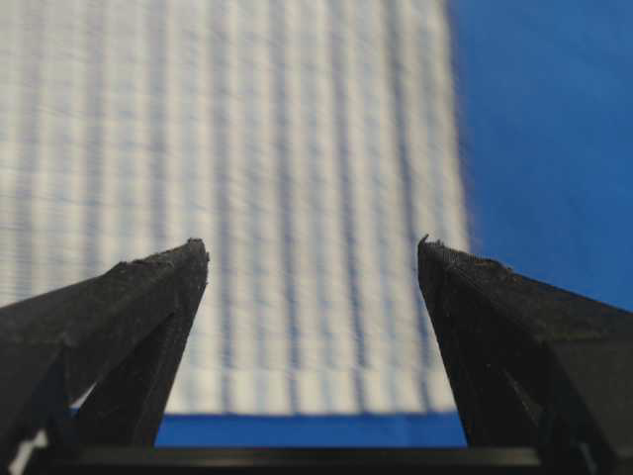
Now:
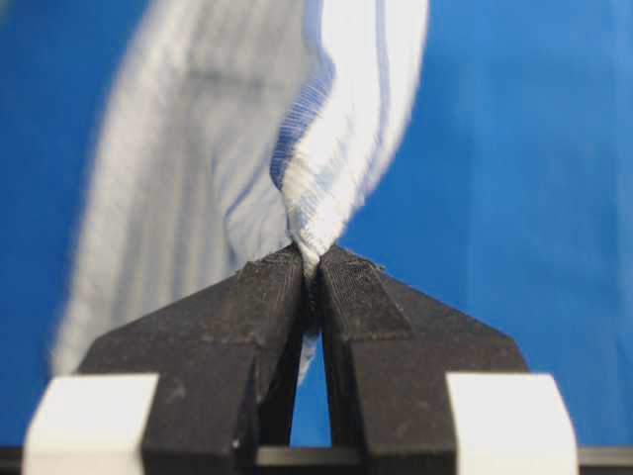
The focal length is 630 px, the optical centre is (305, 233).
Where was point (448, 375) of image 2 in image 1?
on the gripper
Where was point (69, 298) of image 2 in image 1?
out of view
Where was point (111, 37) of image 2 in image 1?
out of view
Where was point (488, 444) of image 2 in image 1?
on the gripper
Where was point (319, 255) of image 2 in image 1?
moved
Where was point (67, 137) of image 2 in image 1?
out of view
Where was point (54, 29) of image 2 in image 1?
out of view
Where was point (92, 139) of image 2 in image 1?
out of view
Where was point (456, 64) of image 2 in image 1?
out of view
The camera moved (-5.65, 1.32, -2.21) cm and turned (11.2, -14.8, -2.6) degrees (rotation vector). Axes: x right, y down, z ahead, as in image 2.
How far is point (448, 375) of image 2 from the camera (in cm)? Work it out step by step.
In image 1: it moves with the camera, so can't triangulate
Estimated depth: about 8.3 cm
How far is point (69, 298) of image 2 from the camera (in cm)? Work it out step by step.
In image 1: out of view, so can't triangulate
Estimated depth: about 29.1 cm
